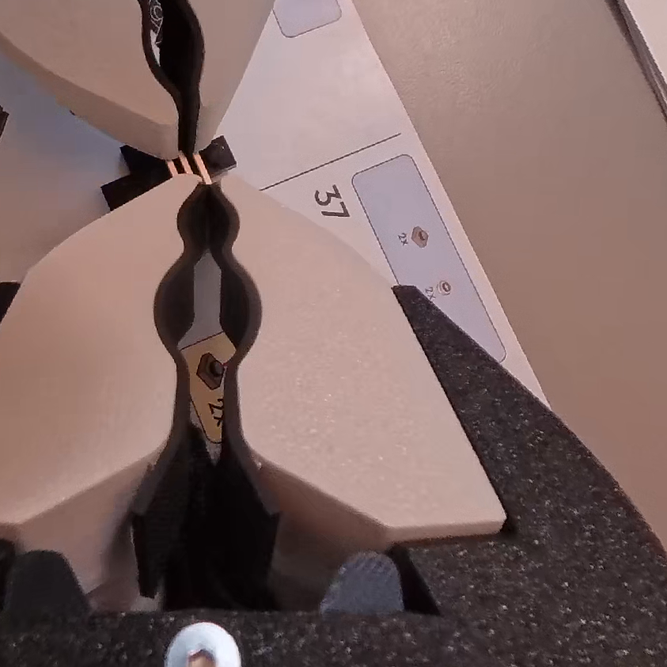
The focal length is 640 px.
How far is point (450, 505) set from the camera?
7.4cm

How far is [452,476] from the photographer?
77mm

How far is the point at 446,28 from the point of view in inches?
6.54

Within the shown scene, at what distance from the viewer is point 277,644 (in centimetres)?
5.7

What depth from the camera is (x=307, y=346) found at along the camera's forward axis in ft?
0.290

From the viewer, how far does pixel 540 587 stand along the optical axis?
6.9 cm

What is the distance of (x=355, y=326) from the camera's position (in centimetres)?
9.2

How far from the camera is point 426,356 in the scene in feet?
0.296
